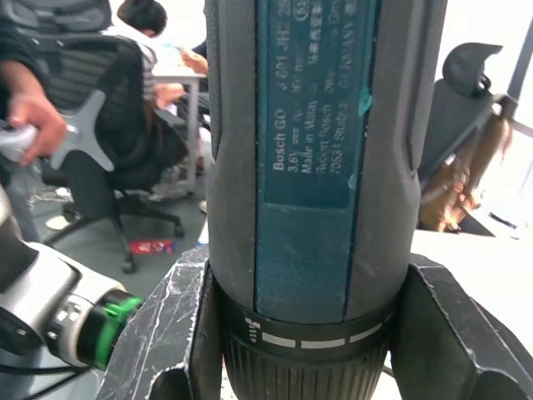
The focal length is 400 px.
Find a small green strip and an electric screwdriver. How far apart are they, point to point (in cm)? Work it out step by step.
Small green strip: pixel (117, 314), depth ≈ 26.8 cm
Electric screwdriver: pixel (321, 55), depth ≈ 5.5 cm
Gap in the image plane ≈ 14.5 cm
Depth gap = 26.8 − 5.5 = 21.3 cm
Distance = √(gap in the image plane² + depth gap²) = √(14.5² + 21.3²) = 25.8 cm
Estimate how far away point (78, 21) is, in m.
1.09
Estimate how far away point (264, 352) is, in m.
0.07
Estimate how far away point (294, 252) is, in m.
0.06
